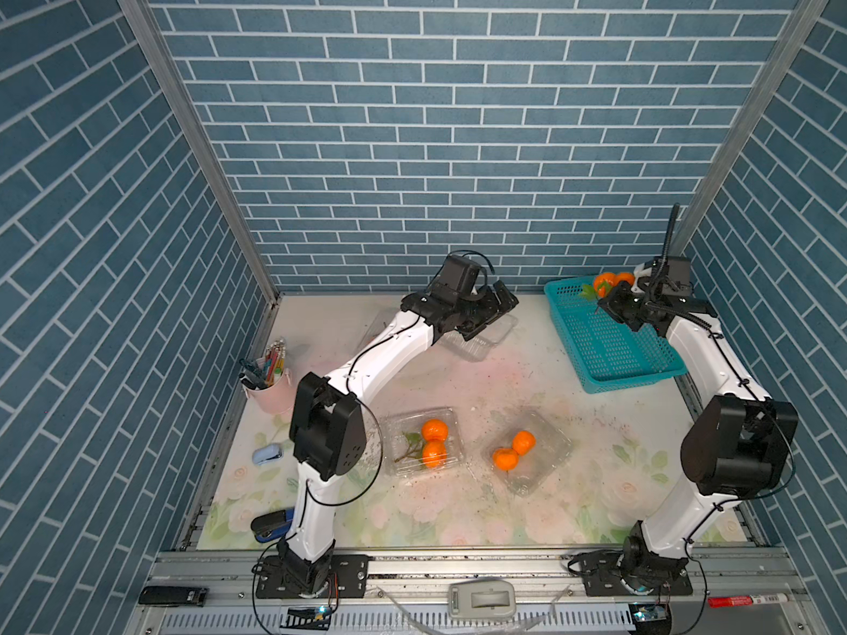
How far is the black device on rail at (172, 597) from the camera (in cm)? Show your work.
Actual size ≈ 11.2 cm
Opposite edges: (138, 597), (205, 597)
Size in pixels = 205 − 138 = 67 px
Focal length ≈ 400 px
Depth = focal length × actual size ÷ size in pixels = 400 × 11.2 ÷ 67 = 66.9 cm
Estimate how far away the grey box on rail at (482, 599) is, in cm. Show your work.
Actual size ≈ 11.9 cm
Opposite edges: (448, 599), (516, 599)
Size in pixels = 516 − 448 = 68 px
Depth = focal length × actual size ÷ size in pixels = 400 × 11.9 ÷ 68 = 70.0 cm
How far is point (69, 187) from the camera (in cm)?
58.8
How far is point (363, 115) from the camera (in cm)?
86.1
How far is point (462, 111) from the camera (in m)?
0.854
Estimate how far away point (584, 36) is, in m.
0.753
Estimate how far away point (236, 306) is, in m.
1.083
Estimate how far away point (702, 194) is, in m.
0.994
